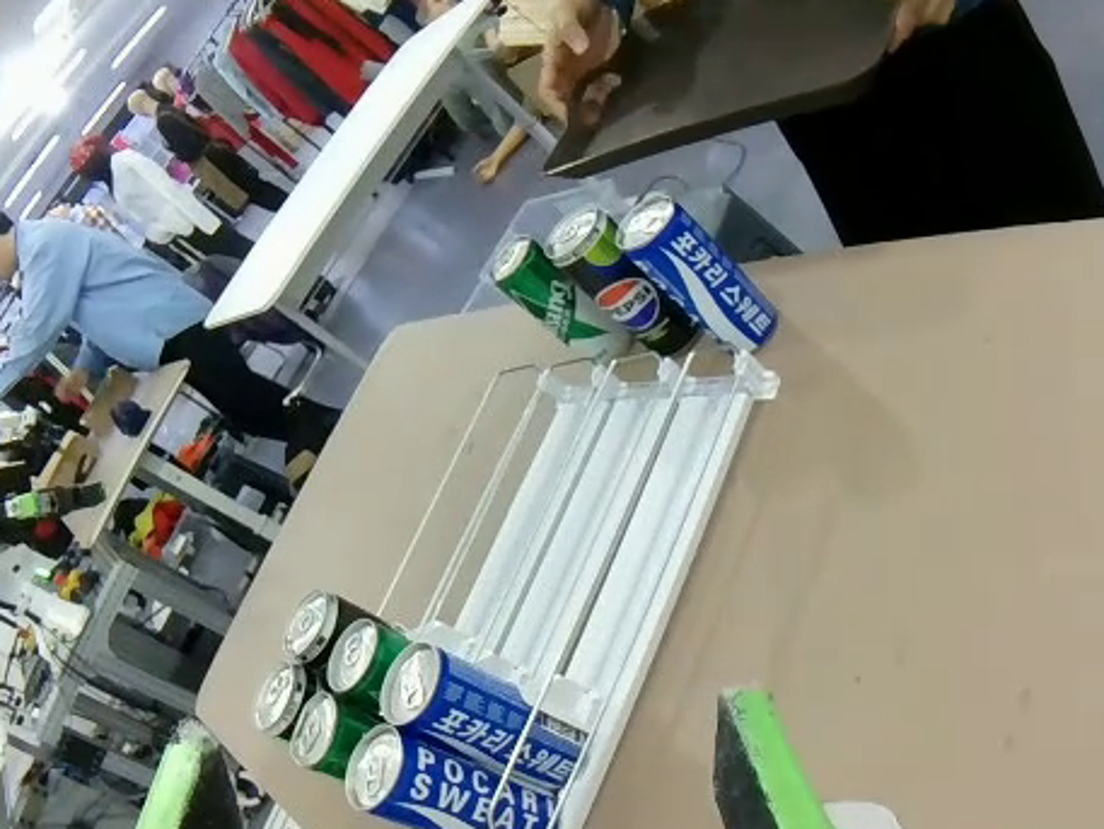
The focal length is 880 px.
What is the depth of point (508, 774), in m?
0.499
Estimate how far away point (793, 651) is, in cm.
48.8
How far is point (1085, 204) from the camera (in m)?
0.853
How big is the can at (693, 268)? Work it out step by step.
Actual size: about 13.6 cm
Edge pixels: (634, 209), (765, 340)
Size in the image = sqrt((765 - 634)^2 + (340 - 209)^2) = 185 px
